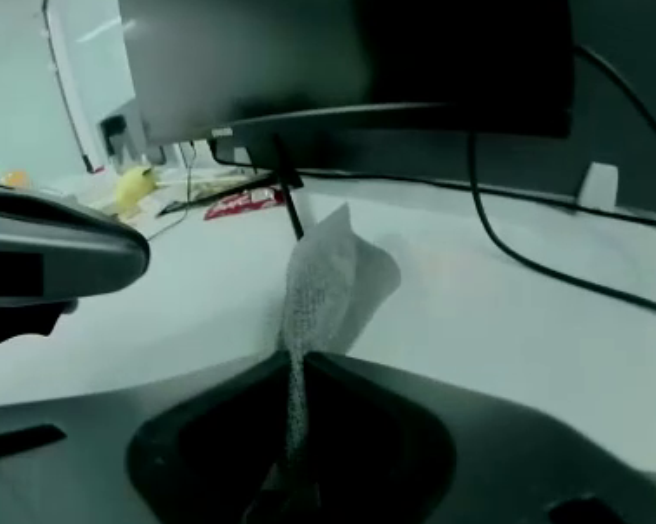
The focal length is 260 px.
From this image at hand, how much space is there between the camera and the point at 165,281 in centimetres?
22.8

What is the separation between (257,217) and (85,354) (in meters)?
0.237

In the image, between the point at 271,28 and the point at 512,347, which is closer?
the point at 512,347

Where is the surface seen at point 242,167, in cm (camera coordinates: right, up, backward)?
(-16.8, 18.6, -47.4)

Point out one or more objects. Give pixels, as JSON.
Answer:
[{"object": "cloth", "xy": [325, 269]}]

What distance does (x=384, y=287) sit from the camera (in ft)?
0.621

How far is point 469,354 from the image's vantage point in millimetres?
142

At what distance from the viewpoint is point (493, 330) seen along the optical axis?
152mm

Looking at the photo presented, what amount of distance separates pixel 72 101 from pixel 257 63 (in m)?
1.551

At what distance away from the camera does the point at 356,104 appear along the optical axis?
0.562 ft

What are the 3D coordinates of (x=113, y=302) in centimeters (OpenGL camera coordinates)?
(-20.6, -4.6, -20.6)

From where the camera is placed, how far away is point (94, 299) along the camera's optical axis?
0.698 feet

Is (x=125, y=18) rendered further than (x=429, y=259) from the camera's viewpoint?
Yes

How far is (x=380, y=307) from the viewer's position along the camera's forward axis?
18.0 cm

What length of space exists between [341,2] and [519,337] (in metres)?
0.247

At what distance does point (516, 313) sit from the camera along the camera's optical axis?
0.158m

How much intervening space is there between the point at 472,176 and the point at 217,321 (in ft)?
0.761

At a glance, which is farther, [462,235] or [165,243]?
[165,243]
